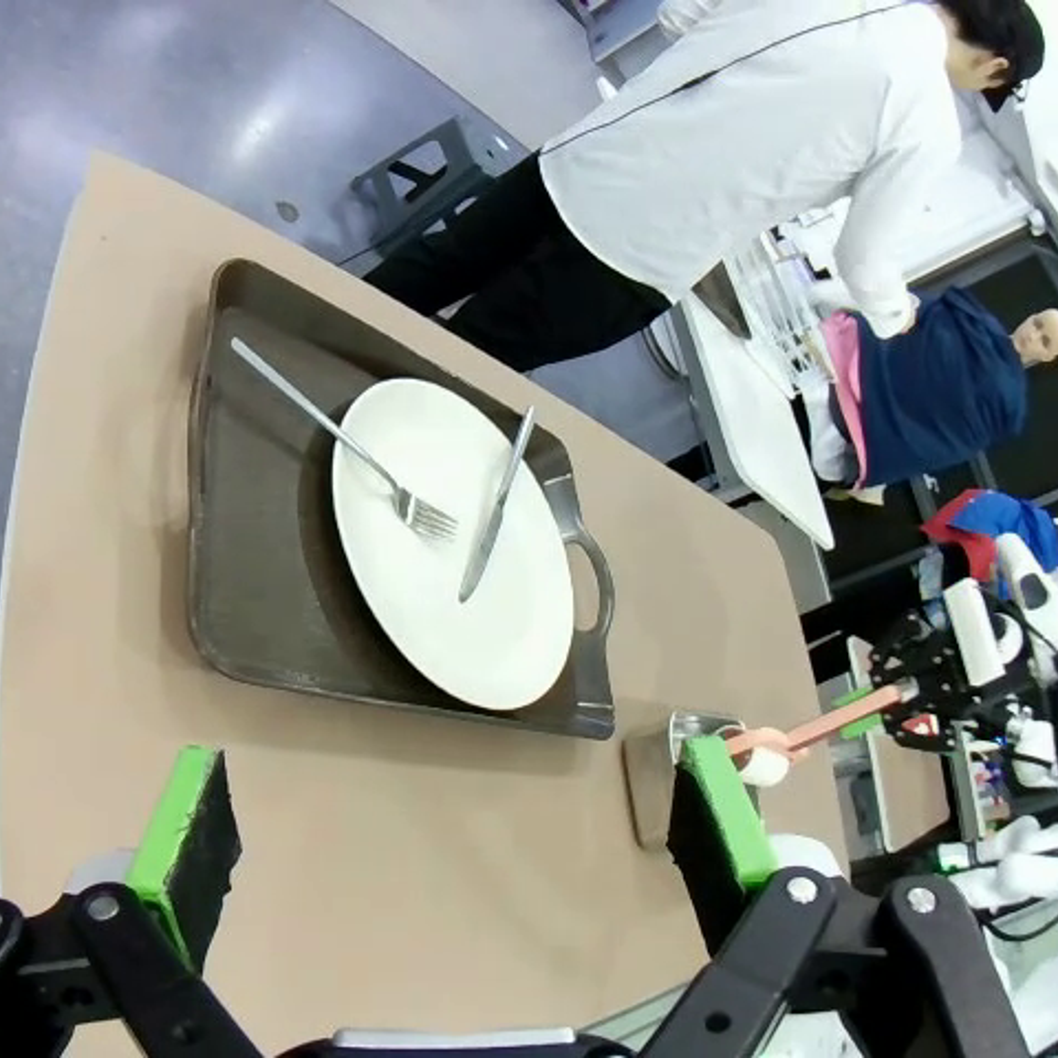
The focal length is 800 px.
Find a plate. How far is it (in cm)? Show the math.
Pixel: (494, 649)
Endpoints: (374, 386), (531, 702)
Size in pixels = sqrt((531 - 374)**2 + (702 - 386)**2) = 353 px
True size ~ 25.2 cm
Depth = focal length * true size / size in pixels = 800 * 25.2 / 353 = 57.1 cm
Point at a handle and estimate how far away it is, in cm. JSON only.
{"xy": [263, 369], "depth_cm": 48.3}
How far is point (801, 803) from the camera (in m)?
0.967
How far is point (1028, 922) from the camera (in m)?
1.534
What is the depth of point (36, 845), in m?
0.305
